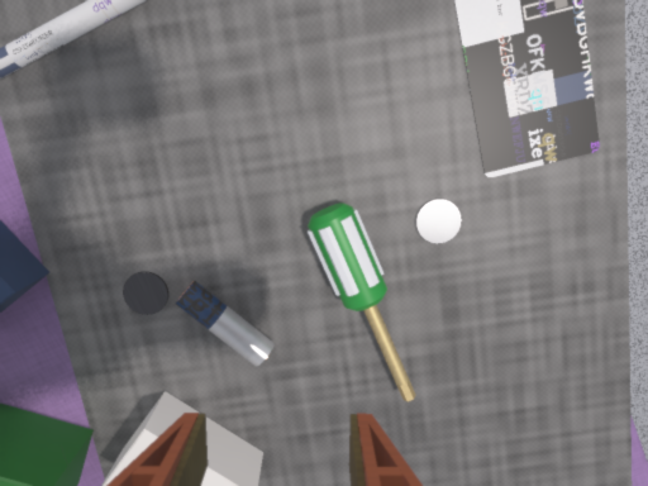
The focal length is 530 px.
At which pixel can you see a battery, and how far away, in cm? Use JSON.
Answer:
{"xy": [225, 323], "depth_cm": 24.8}

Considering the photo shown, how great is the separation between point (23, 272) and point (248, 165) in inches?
4.43

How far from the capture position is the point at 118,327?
0.860 ft

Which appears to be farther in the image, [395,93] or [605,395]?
[605,395]

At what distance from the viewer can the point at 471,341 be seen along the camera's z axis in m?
0.266

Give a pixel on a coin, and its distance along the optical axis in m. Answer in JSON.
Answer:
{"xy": [146, 292], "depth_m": 0.256}

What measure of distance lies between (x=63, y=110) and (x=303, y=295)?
5.47 inches

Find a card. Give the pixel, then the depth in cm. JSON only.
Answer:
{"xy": [528, 81], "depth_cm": 23.6}

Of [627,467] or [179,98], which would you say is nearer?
[179,98]

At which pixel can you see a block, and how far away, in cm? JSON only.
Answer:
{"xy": [223, 447], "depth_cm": 26.1}

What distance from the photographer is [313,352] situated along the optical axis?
0.875 ft

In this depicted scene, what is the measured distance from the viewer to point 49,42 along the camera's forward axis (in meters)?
0.222

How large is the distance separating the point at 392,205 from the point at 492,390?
111 millimetres

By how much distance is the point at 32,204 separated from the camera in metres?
0.247

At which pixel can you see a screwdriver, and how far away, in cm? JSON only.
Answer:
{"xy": [356, 276], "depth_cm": 23.4}

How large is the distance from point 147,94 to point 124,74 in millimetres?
13

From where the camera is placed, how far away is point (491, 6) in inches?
9.00

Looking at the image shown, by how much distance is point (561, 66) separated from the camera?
0.235 m

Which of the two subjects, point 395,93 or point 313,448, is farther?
point 313,448

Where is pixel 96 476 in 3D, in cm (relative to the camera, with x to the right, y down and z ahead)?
(-12.2, 12.6, 28.3)

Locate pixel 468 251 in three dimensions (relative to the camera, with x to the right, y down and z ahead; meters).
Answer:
(0.070, 0.004, 0.255)

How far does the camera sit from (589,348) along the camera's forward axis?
268 millimetres

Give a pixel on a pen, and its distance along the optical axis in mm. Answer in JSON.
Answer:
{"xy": [60, 32], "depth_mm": 221}
